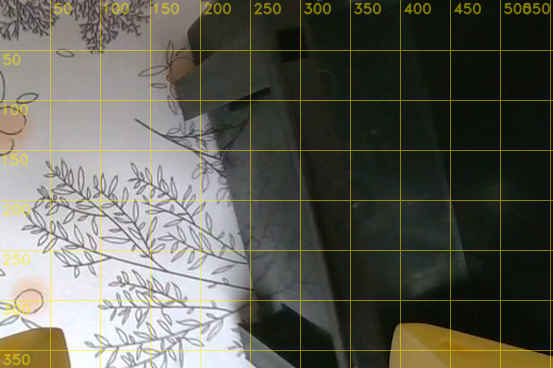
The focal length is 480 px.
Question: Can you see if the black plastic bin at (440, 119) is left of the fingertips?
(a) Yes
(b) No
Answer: (b)

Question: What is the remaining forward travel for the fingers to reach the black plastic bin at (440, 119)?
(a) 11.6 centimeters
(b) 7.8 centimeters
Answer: (a)

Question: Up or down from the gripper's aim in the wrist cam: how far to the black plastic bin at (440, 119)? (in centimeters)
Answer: Up 0.5 centimeters.

